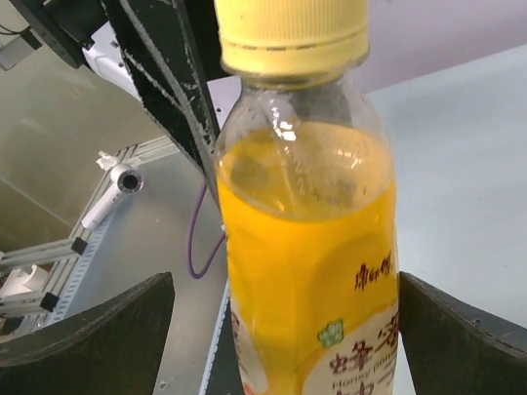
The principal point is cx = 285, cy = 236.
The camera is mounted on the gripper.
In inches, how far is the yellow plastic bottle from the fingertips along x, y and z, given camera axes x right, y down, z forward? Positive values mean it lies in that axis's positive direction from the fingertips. (0.2, -1.3, -2.5)
